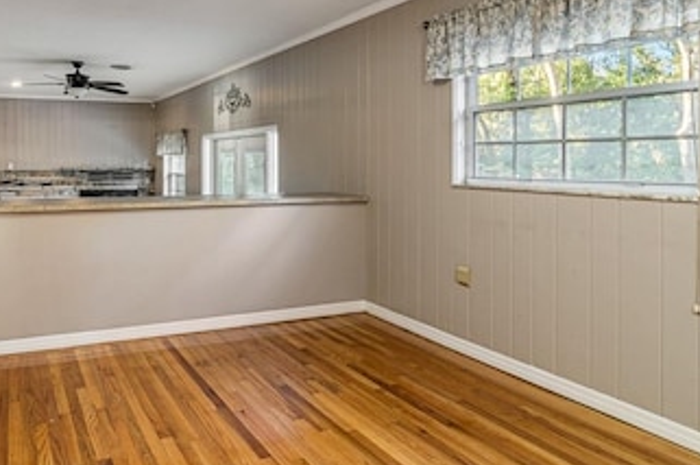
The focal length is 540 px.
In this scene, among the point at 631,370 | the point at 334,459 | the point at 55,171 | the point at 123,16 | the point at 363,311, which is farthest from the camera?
the point at 55,171

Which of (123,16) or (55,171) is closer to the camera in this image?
(123,16)

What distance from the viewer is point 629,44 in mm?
2889

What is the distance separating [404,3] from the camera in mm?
3948

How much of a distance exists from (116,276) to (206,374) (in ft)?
3.25

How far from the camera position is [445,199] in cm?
387

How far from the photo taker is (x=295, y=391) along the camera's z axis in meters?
3.04

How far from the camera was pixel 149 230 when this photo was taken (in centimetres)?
365

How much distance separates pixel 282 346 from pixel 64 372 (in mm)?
1405

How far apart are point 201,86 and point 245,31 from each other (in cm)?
282

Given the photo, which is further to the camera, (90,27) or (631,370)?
(90,27)

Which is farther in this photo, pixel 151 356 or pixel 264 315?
pixel 264 315

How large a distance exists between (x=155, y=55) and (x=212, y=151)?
2.01 m

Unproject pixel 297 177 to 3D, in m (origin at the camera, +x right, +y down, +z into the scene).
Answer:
(-0.56, -0.55, 5.36)

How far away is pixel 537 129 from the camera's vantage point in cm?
341

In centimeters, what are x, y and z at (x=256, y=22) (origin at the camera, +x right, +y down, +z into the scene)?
(-82, -181, 446)

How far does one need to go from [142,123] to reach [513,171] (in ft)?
24.5

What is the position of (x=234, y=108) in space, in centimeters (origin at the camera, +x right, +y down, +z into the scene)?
(-144, -152, 637)

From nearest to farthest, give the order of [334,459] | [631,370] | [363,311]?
[334,459], [631,370], [363,311]

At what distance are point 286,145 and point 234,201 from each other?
163cm

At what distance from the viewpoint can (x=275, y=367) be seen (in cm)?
335

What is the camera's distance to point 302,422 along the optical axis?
2.71 m

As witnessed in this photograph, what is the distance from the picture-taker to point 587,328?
319 cm
